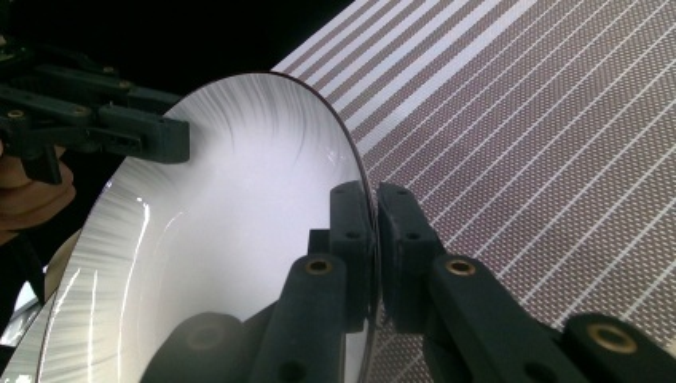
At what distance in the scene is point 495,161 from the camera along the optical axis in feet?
0.577

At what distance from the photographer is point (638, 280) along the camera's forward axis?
0.127m

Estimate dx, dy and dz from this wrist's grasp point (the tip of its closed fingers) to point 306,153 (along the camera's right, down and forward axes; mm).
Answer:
(-23, -23, 48)

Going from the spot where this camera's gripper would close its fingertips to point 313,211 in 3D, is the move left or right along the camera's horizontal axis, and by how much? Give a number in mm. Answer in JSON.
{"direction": "left", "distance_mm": 20}

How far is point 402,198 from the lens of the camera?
3.91 inches

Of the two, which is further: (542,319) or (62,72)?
(62,72)

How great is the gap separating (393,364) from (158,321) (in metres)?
0.120

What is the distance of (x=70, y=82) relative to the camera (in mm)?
191

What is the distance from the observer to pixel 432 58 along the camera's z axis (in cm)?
23.7

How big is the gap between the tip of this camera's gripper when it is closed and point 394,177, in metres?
0.086

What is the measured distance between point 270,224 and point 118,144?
8.4 cm

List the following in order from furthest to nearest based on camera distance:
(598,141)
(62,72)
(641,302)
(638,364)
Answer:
(62,72)
(598,141)
(641,302)
(638,364)

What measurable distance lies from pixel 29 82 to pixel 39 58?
0.069 ft

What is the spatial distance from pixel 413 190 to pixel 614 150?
9.2 cm

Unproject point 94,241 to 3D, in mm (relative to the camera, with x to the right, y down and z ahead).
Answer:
(-130, 28, 184)

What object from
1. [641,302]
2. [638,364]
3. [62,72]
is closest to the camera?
[638,364]

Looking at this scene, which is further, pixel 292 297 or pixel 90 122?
pixel 90 122

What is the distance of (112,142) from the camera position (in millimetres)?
168

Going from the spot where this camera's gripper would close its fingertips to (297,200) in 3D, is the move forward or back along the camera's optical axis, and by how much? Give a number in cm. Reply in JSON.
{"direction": "forward", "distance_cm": 5.2}

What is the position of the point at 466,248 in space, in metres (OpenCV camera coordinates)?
(0.059, 0.026, 0.157)

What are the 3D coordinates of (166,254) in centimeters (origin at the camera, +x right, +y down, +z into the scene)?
(-9.5, 3.6, 19.2)

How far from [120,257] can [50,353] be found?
50 millimetres

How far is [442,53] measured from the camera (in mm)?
236

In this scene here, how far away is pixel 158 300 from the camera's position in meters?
0.182

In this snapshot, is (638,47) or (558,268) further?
(638,47)

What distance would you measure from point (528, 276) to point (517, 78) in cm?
11.8

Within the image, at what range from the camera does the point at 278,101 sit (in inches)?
6.48
